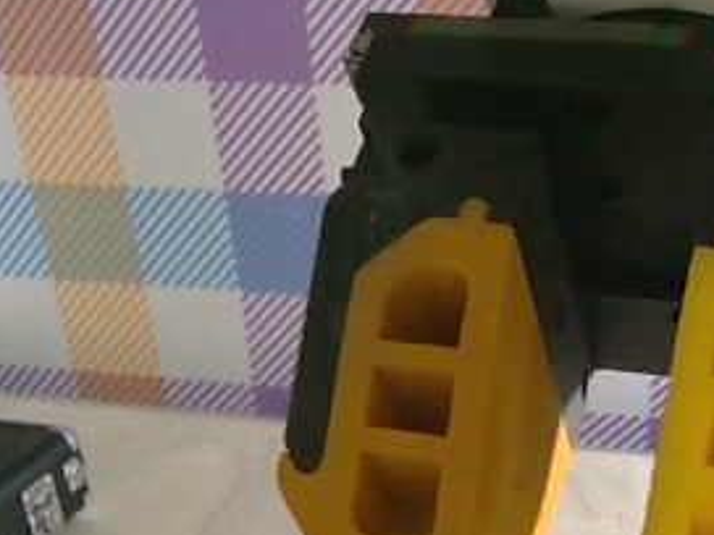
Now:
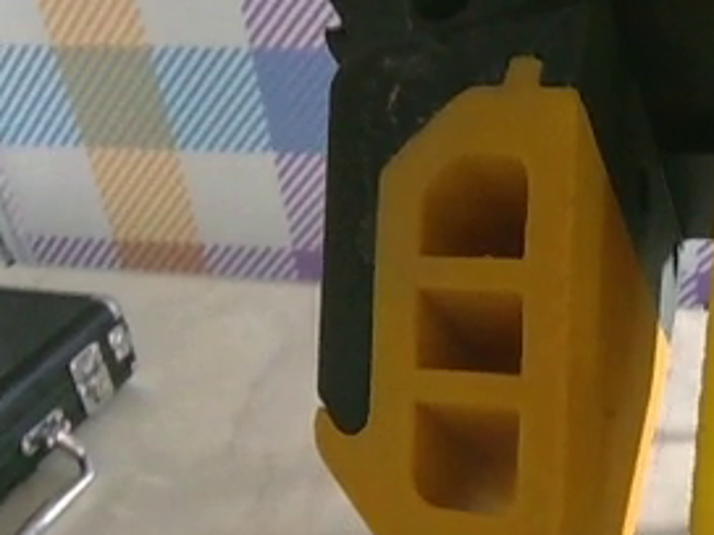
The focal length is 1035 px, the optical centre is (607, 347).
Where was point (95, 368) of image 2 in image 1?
[47, 499]
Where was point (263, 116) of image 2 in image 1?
[232, 256]
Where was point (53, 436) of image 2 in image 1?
out of view
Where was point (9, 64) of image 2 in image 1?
out of view
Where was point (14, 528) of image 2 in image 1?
out of view
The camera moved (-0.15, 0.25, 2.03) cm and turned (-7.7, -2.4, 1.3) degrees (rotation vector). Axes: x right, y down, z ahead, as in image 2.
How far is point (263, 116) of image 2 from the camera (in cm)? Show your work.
Match in image 1: (232, 256)
Lens distortion: small
Corrected for the turn = (232, 256) rotated by (7.7, 2.4, -1.3) degrees = (270, 124)
Shift in y = 124 - 116 = 8 px, too small to triangulate
Depth ≈ 83.4 cm
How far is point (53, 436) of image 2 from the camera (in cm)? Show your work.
Match in image 1: out of view, so can't triangulate
Depth ≈ 61.9 cm
